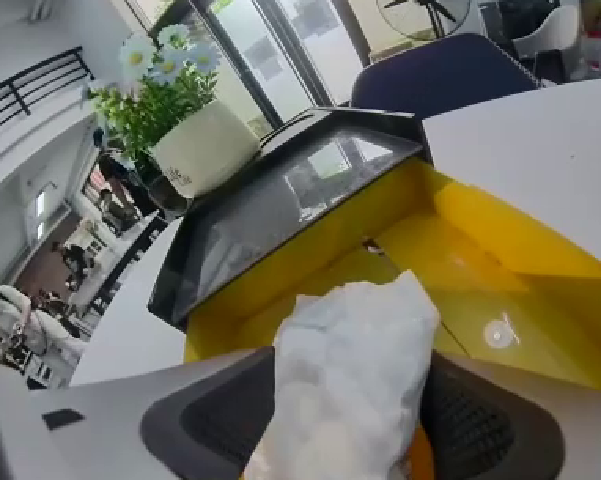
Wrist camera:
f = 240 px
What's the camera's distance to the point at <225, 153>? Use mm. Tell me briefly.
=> The point at <225, 153> is at a depth of 242 mm.
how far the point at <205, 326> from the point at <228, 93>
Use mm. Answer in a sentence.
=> The point at <205, 326> and the point at <228, 93> are 3832 mm apart.
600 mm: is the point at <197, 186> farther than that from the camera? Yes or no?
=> no
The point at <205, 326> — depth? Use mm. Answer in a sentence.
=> The distance from the camera to the point at <205, 326> is 156 mm.
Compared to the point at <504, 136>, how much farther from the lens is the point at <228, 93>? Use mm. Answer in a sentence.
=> From the viewpoint, the point at <228, 93> is farther than the point at <504, 136> by approximately 2987 mm.
